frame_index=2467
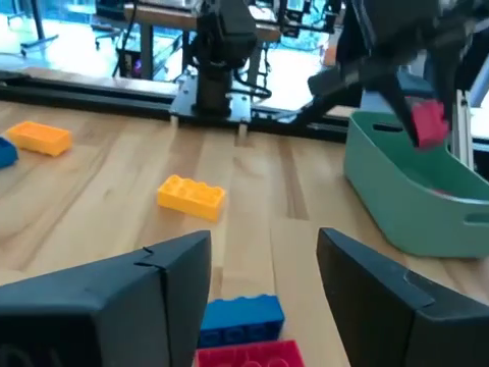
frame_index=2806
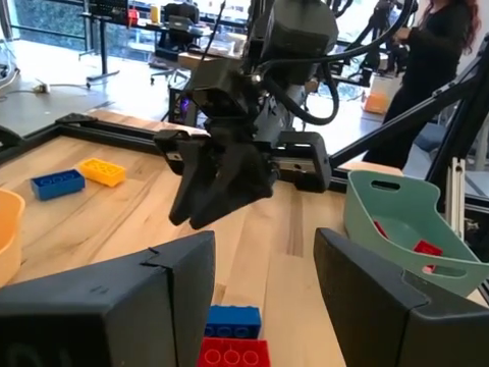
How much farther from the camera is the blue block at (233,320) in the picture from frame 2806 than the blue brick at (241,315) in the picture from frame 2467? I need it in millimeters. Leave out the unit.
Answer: 81
